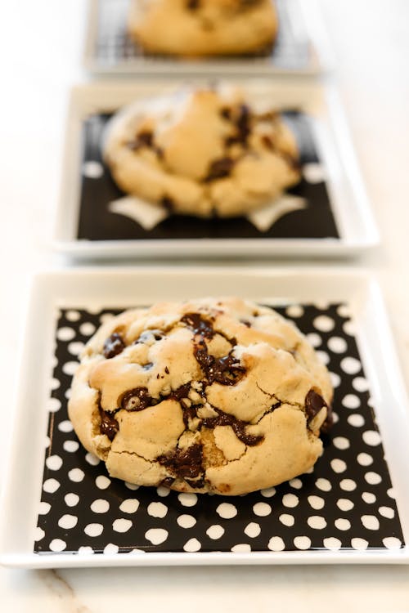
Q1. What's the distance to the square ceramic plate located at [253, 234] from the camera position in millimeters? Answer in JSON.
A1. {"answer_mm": 433}

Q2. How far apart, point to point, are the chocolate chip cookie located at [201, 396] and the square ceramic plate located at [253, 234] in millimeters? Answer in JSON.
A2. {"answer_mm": 112}

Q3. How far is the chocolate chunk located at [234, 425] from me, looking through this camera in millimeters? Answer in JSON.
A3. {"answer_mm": 340}

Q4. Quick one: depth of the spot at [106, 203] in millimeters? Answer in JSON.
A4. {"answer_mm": 444}

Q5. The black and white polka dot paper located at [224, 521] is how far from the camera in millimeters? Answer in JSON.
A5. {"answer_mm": 334}

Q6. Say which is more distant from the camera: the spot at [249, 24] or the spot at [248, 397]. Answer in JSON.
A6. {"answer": "spot at [249, 24]"}

